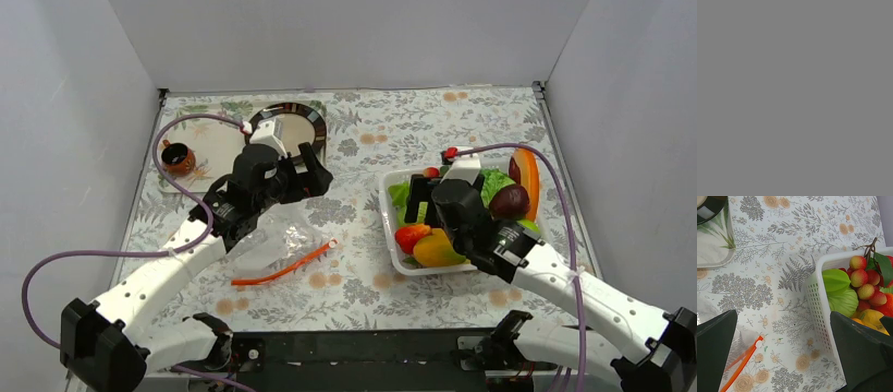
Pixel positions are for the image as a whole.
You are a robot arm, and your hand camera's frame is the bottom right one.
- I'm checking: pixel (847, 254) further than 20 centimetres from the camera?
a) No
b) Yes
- b
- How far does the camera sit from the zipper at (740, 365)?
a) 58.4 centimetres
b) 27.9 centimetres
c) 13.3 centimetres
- b
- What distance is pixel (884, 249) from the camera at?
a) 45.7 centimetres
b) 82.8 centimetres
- a
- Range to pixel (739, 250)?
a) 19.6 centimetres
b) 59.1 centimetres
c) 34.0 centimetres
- c
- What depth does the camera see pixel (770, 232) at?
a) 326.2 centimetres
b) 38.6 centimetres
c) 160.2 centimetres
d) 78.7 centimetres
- b
